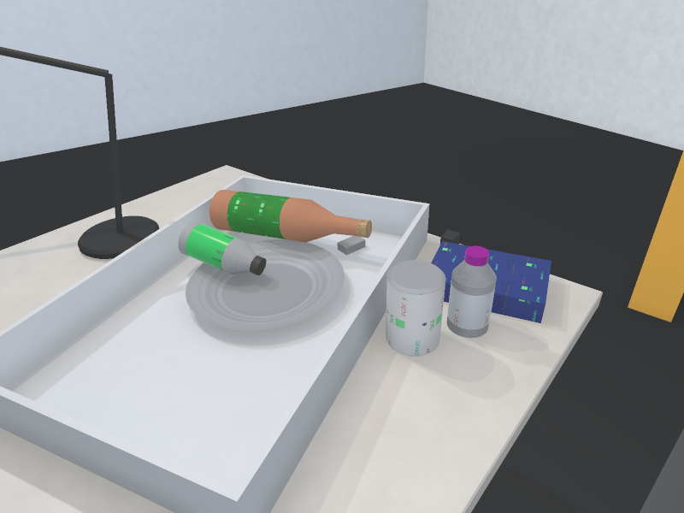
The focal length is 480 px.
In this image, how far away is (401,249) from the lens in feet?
2.407

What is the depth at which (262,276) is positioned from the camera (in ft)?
2.618

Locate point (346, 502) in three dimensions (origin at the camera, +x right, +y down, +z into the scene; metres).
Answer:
(0.005, 0.242, 0.469)

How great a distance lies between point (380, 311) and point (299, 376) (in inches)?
6.19

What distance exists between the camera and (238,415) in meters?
0.559

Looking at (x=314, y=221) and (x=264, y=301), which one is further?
(x=314, y=221)

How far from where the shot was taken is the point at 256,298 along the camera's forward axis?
746mm

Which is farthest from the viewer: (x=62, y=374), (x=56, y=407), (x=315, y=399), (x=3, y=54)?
(x=3, y=54)

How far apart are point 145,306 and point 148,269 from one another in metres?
0.074

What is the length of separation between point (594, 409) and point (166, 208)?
122.9cm

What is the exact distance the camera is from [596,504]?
42.79 inches

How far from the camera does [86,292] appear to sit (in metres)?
0.689

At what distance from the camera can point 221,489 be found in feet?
1.329

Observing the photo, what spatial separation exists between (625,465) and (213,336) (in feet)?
3.529

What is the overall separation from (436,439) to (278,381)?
20.4cm

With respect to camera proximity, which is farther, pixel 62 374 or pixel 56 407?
pixel 62 374

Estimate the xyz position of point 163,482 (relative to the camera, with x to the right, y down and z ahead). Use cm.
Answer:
(-16.4, 20.8, 44.0)

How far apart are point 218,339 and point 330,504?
0.292m

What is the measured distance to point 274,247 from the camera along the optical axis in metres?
0.854

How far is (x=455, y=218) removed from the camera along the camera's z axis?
2.282m

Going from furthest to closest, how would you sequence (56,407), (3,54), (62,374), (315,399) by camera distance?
(3,54), (62,374), (56,407), (315,399)

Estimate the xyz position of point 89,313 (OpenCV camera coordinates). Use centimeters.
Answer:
(-37.0, 8.3, 70.0)

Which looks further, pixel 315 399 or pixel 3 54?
pixel 3 54
